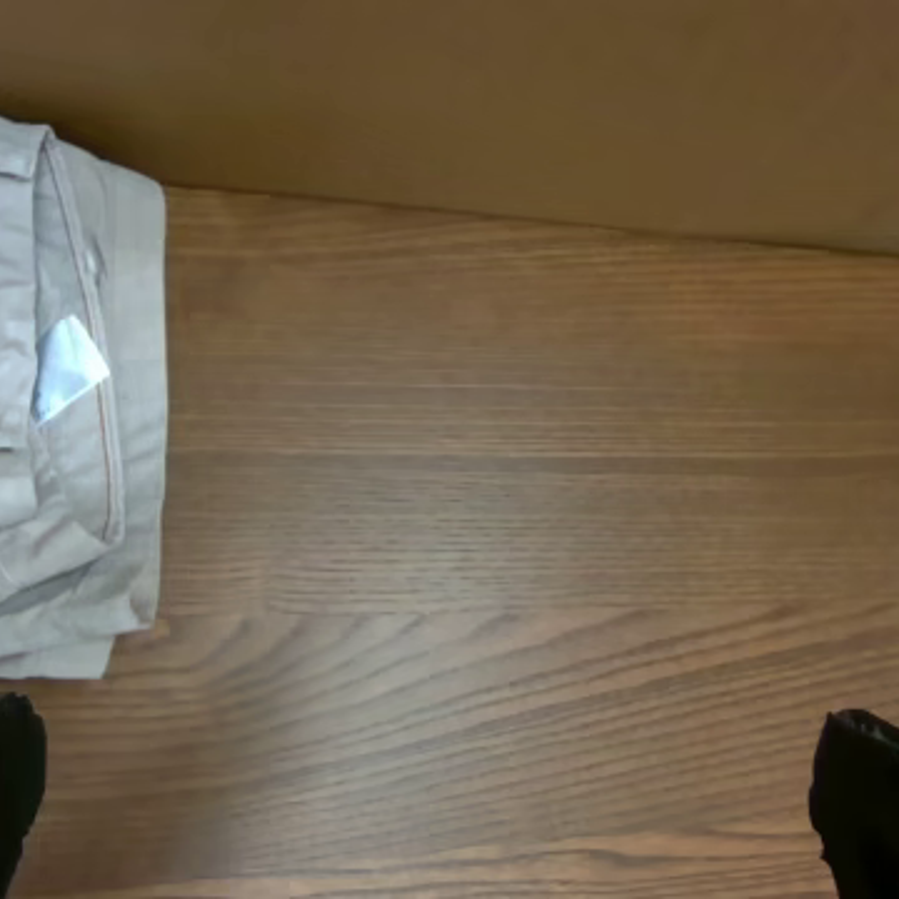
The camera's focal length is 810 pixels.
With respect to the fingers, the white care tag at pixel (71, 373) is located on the left.
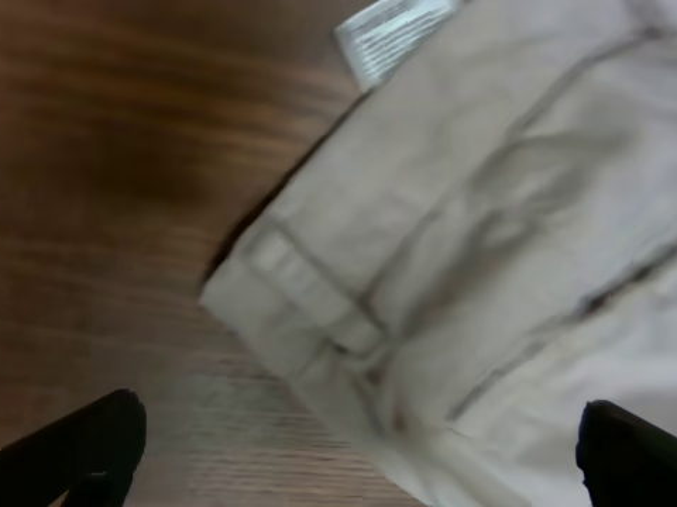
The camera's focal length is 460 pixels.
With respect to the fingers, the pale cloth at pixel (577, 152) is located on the right.
